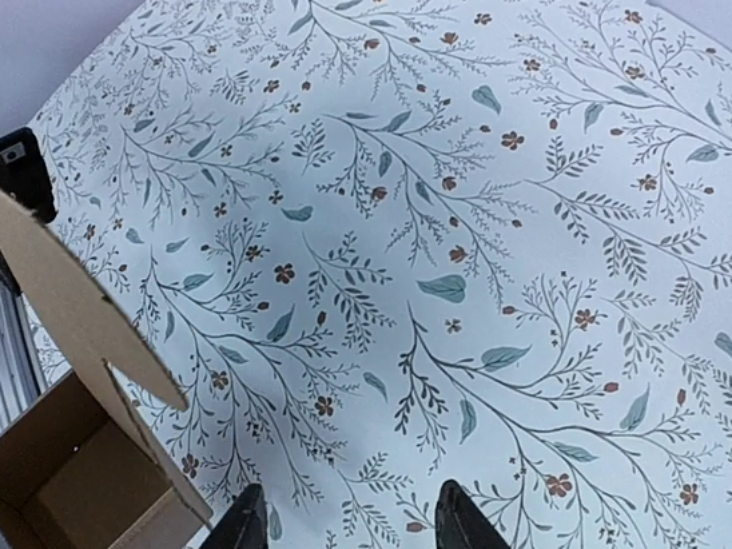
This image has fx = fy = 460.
<question>Please compare pixel (603, 235) and pixel (323, 291) and say which is nearer to the camera.</question>
<answer>pixel (603, 235)</answer>
<question>Can you estimate how far pixel (374, 164) is from pixel (323, 291) in inches?</question>
<answer>approx. 4.2 in</answer>
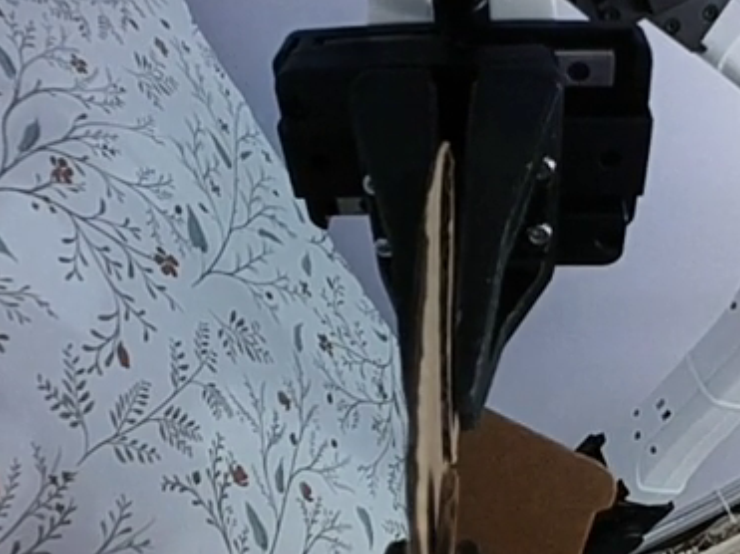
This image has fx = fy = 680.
<question>Please compare pixel (238, 34) and pixel (366, 501) and say which is nearer to the camera.</question>
<answer>pixel (366, 501)</answer>
<question>Can you estimate how far pixel (260, 435) is from pixel (238, 34) in inches?</question>
<answer>approx. 16.7 in</answer>
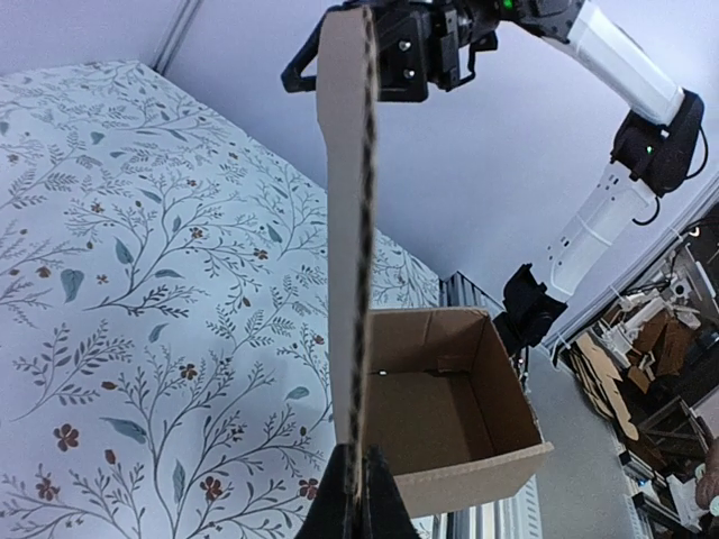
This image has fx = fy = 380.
<question>Please compare pixel (686, 334) and pixel (307, 492) and say which is nearer to the camera.</question>
<answer>pixel (307, 492)</answer>
<question>Can you estimate how far pixel (64, 501) is from pixel (686, 334) in inches?</question>
<answer>approx. 198.8 in</answer>
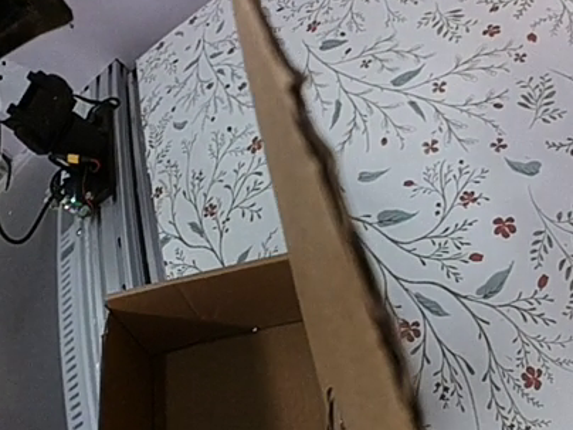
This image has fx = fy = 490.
<question>Please compare pixel (159, 417) and pixel (332, 44) and say which is nearer to the camera.</question>
<answer>pixel (159, 417)</answer>
<question>Can you estimate how far pixel (332, 44) is from pixel (186, 361) in inches?</question>
<answer>approx. 14.4 in</answer>
